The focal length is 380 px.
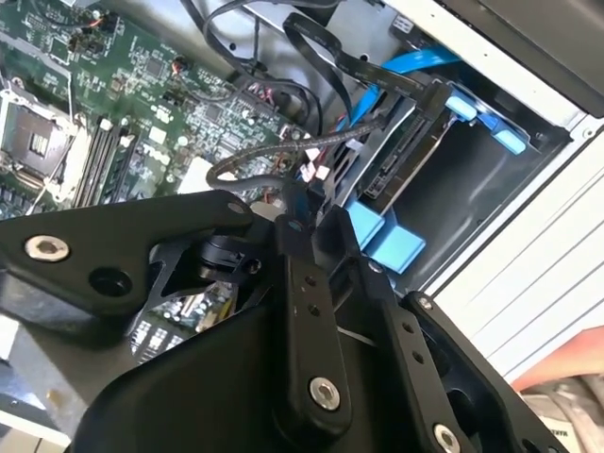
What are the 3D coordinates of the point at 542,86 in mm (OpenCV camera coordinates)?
(104, -60, 159)

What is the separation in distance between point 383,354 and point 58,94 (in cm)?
36.8

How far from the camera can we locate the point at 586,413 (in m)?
0.641

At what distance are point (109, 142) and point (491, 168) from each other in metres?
0.306

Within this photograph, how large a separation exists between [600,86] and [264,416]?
0.185 m

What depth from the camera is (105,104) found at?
0.330m

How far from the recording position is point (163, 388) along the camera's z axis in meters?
0.062

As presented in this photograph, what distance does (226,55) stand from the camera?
30.4cm

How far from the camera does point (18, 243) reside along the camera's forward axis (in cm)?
6.6

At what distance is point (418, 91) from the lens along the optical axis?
151 mm

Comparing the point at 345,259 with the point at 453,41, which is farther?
the point at 453,41

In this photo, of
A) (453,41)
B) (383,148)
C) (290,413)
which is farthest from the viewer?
(383,148)

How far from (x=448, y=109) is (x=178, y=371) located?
17.4 cm

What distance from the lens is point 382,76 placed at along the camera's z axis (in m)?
0.151

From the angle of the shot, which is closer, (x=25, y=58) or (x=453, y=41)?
(x=453, y=41)

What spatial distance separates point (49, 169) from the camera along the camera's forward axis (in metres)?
0.360

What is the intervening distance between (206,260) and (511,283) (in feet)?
1.275

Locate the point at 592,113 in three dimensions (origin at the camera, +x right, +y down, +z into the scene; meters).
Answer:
(0.128, -0.049, 0.162)

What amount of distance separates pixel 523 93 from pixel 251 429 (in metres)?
0.171

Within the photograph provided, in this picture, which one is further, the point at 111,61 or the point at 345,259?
the point at 111,61

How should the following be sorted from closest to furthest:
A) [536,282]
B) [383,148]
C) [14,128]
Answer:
[383,148], [14,128], [536,282]

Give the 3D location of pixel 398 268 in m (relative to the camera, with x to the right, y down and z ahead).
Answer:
(0.059, 0.026, 0.224)

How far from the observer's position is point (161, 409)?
0.193 feet
